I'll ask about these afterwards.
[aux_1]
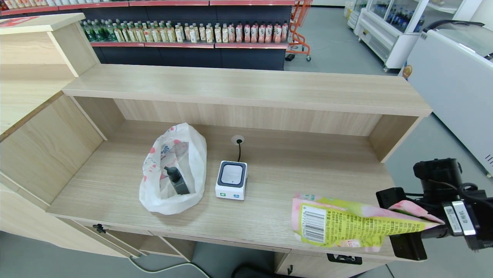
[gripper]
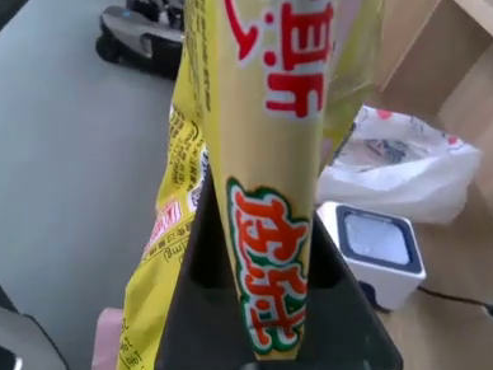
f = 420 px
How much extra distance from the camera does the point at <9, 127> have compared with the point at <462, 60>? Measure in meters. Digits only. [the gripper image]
0.54
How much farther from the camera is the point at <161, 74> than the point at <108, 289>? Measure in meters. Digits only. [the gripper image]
0.94
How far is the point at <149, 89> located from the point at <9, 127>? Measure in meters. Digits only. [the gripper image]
0.73
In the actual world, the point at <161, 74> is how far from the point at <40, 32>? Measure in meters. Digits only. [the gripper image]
0.64
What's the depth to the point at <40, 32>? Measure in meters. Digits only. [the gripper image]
1.99
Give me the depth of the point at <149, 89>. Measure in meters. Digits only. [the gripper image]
2.01
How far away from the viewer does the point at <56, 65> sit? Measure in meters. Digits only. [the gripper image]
1.85
